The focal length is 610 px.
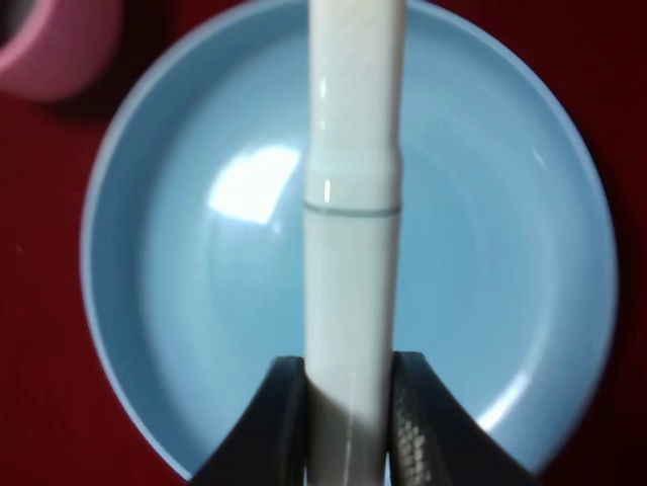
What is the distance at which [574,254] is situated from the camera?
23.4 cm

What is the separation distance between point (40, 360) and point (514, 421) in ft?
0.713

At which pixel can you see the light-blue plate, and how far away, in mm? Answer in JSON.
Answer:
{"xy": [152, 304], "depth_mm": 277}

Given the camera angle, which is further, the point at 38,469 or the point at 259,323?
the point at 38,469

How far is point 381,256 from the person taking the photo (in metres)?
0.097

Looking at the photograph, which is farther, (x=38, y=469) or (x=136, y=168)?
(x=38, y=469)

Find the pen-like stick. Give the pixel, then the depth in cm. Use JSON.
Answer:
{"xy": [354, 203], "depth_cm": 9.4}

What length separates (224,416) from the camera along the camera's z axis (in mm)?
269

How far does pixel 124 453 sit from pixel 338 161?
243 mm

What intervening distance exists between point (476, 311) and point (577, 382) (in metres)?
0.046

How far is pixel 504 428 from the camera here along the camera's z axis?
0.241 metres

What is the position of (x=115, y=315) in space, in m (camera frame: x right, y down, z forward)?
(-0.090, 0.031, 0.265)

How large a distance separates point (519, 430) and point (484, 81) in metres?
0.136

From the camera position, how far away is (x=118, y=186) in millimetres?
264

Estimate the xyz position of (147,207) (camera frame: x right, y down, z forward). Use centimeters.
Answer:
(-8.0, -1.6, 27.7)

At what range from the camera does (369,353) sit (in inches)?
3.95

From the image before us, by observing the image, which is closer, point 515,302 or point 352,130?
point 352,130

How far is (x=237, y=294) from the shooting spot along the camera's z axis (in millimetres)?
274

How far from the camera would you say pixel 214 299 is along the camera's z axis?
0.905 feet
